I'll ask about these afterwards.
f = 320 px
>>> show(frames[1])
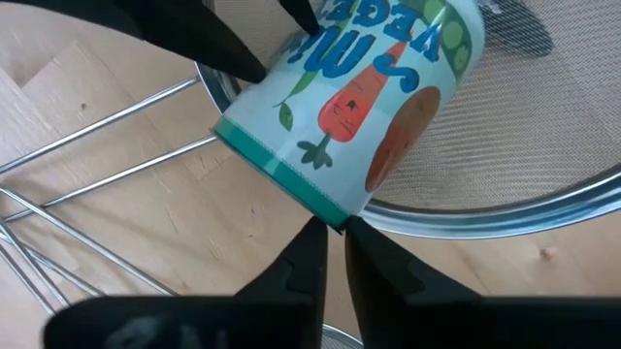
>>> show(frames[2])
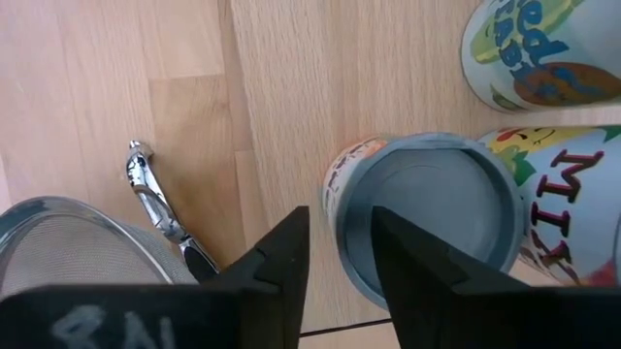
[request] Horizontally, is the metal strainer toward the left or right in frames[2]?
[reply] left
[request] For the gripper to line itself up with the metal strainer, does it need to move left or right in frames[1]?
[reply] right
